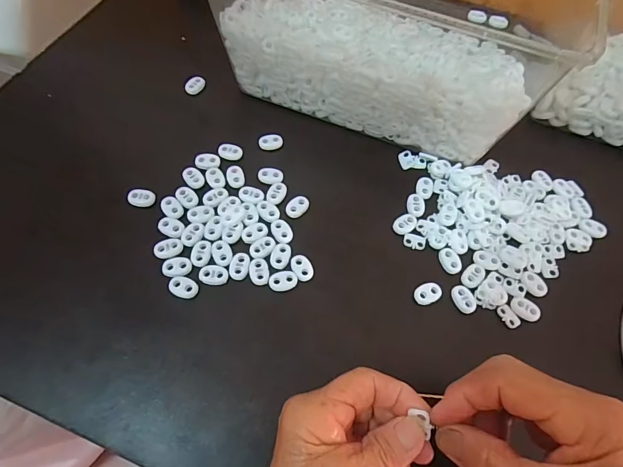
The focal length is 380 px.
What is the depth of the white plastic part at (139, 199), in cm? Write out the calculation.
Endpoints: (127, 196), (155, 200)
Actual size ≈ 2.5 cm
Size in the image = √((155 - 127)² + (200 - 196)²) = 28 px
Distance = focal length · actual size / size in the image = 380 · 2.5 / 28 = 33.9 cm
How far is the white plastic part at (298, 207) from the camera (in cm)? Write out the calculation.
Endpoints: (287, 215), (307, 198)
Actual size ≈ 2.3 cm
Size in the image = √((307 - 287)² + (215 - 198)²) = 26 px
Distance = focal length · actual size / size in the image = 380 · 2.3 / 26 = 33.6 cm
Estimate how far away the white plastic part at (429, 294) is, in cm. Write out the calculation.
Endpoints: (413, 294), (441, 294)
Actual size ≈ 2.3 cm
Size in the image = 441 - 413 = 28 px
Distance = focal length · actual size / size in the image = 380 · 2.3 / 28 = 31.2 cm
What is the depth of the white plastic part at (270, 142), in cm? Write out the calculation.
Endpoints: (258, 142), (283, 142)
Actual size ≈ 2.4 cm
Size in the image = 283 - 258 = 25 px
Distance = focal length · actual size / size in the image = 380 · 2.4 / 25 = 36.5 cm
